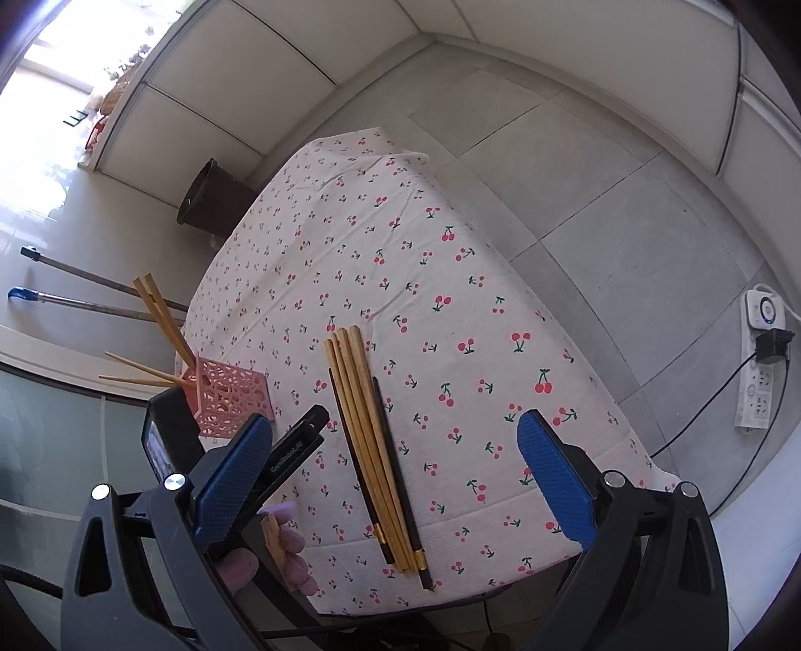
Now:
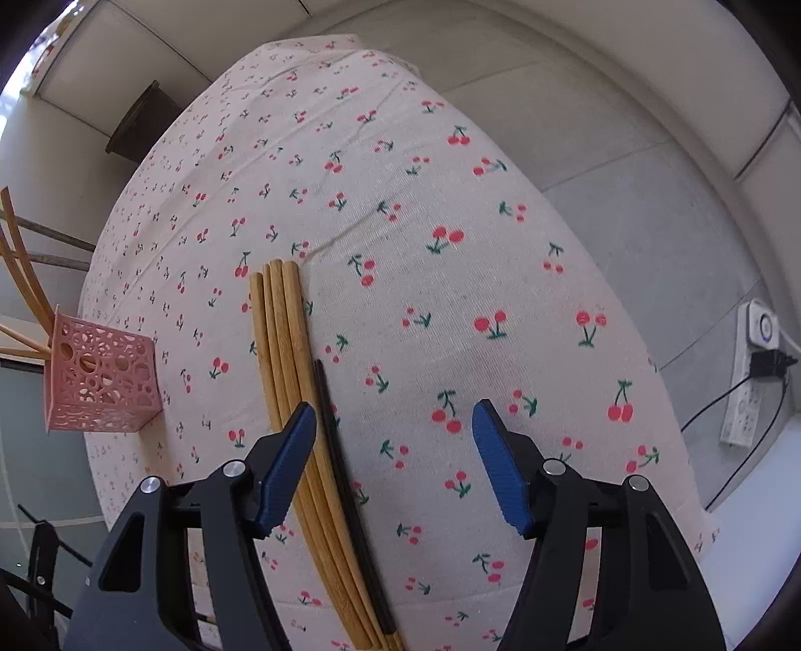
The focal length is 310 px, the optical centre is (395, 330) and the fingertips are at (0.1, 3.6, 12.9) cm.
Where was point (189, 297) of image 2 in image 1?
[293, 345]
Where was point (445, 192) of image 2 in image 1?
[441, 273]
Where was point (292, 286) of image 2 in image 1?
[355, 339]
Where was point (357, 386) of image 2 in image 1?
[401, 385]
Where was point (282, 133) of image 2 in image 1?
[343, 233]
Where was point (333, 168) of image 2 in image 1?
[379, 261]
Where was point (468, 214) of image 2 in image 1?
[454, 286]
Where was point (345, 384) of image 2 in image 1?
[395, 385]
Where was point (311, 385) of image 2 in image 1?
[370, 391]
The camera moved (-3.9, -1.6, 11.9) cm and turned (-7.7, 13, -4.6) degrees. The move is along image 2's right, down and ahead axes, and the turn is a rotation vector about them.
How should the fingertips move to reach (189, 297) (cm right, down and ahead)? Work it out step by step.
In image 1: (293, 345)
Lens distortion: too large to triangulate
Estimated depth: about 19.4 cm
Right of the camera: about -15.5 cm
Down from the camera: about -2.5 cm
From the fingertips = (right, down, depth) - fingertips = (-15.5, -2.5, 19.4) - (0.1, 3.6, 12.9) = (-15.6, -6.1, 6.5) cm
If I closed now, would that point be between the fingertips? no
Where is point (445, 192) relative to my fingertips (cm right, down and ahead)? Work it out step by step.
In image 1: (441, 273)
Lens distortion: small
Without the rotation = (441, 273) rotated by (7.7, -13, 4.6) degrees = (377, 230)
Disparity in x = 377 - 445 = -68 px
Pixels from centre = 377 - 395 = -18 px
Depth = (focal length * move right - pixels from centre * move ahead) / disparity = (310 * (-3.9) - (-18) * 11.9) / (-68) = (-1209 - (-214.2)) / (-68) = -994.8 / (-68) = 14.6 cm
Right of the camera: about 2.6 cm
Down from the camera: about -7.1 cm
From the fingertips = (right, down, depth) - fingertips = (2.6, -7.1, 14.6) - (0.1, 3.6, 12.9) = (2.5, -10.7, 1.7) cm
If I closed now, would that point be between the fingertips? no
